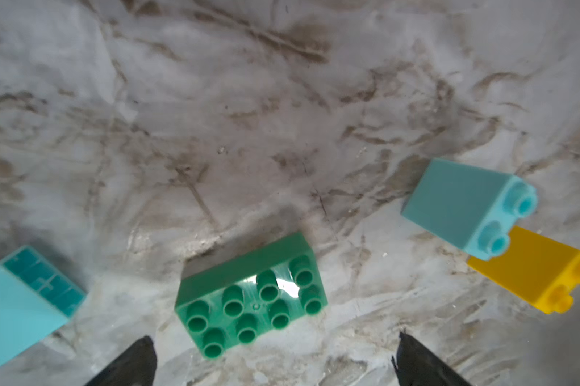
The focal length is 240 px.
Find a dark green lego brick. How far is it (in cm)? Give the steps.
Pixel: (241, 299)
Endpoints: (234, 259), (266, 331)
Span in the image = √((266 - 234)² + (331 - 259)²) = 79 px
True span ≈ 3.6 cm
Depth = focal length × true span / span in the image = 240 × 3.6 / 79 = 10.9 cm
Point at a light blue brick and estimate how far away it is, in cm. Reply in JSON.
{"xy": [468, 203], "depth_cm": 10.5}
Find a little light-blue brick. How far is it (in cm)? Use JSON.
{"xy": [22, 299], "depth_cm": 9.5}
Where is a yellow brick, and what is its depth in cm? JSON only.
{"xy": [541, 267], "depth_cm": 12.6}
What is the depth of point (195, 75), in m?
0.096
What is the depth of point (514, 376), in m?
0.220
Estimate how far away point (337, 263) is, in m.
0.139
